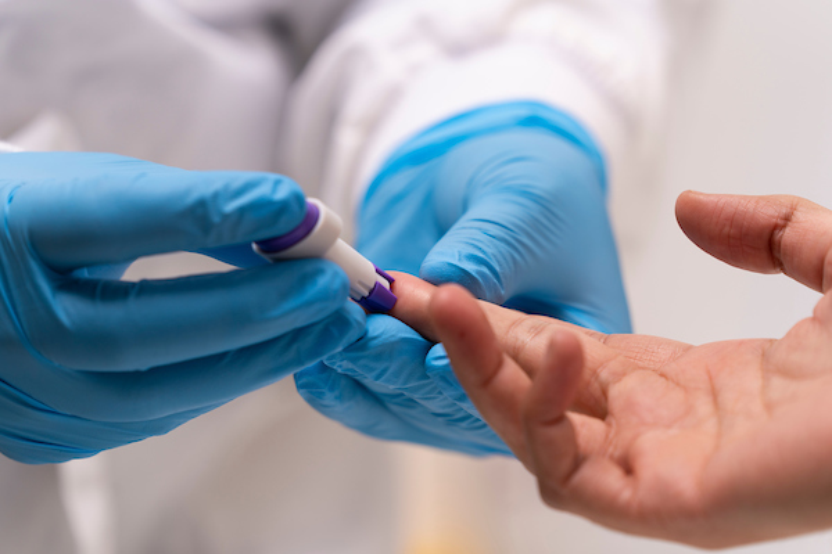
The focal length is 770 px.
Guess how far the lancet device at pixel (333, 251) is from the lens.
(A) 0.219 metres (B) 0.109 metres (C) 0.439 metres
A
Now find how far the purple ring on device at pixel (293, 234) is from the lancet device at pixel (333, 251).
0.013 metres
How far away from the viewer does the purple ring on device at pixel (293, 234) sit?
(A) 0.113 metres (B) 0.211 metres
B
